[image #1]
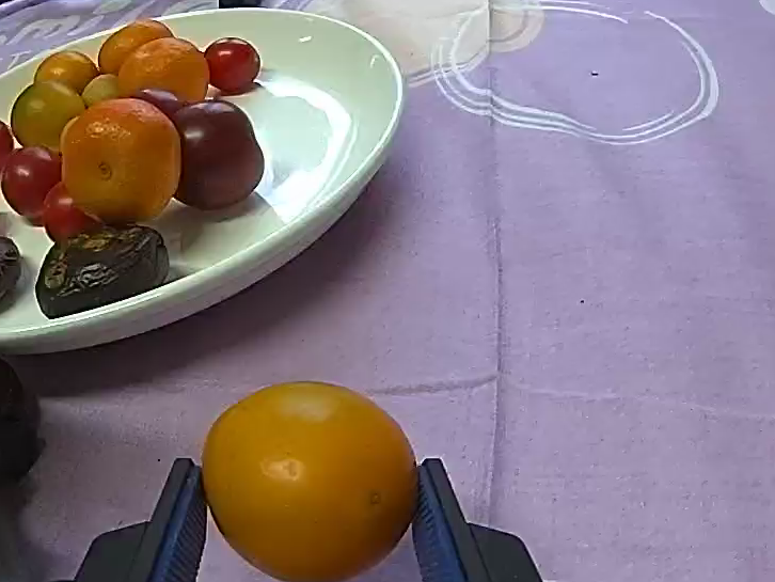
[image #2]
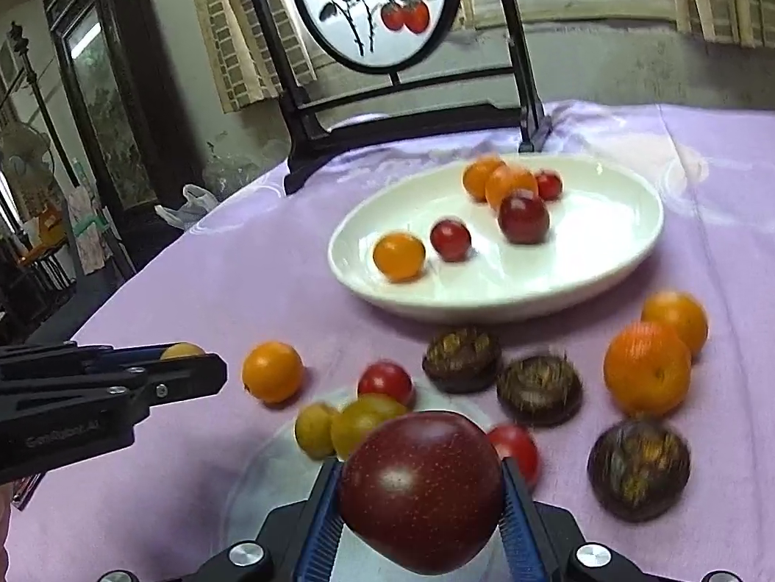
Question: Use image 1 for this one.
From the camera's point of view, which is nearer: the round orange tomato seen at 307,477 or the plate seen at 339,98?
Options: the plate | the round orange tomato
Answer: the round orange tomato

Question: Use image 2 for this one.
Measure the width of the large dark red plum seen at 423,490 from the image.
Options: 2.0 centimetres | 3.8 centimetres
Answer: 3.8 centimetres

